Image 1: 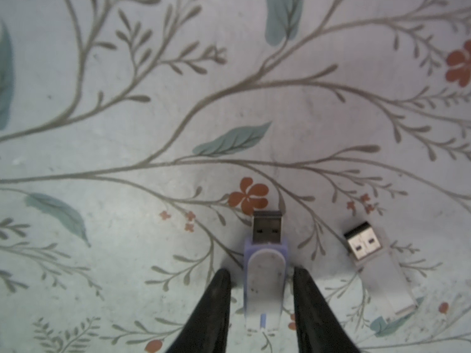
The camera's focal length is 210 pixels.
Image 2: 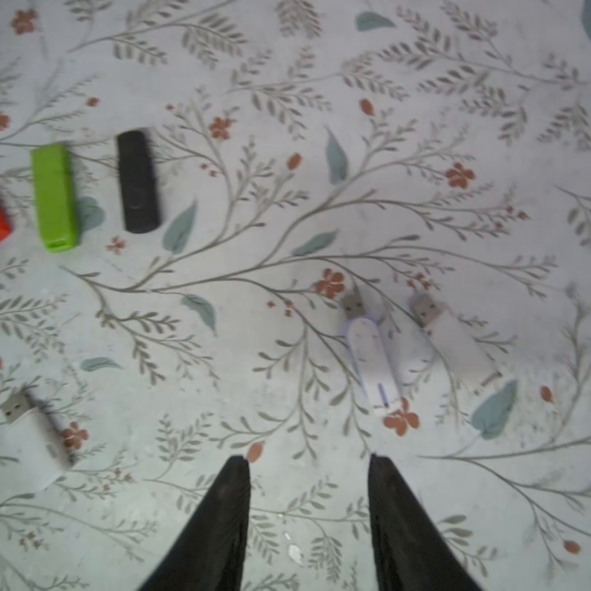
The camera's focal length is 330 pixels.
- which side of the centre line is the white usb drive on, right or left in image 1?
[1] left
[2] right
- 2
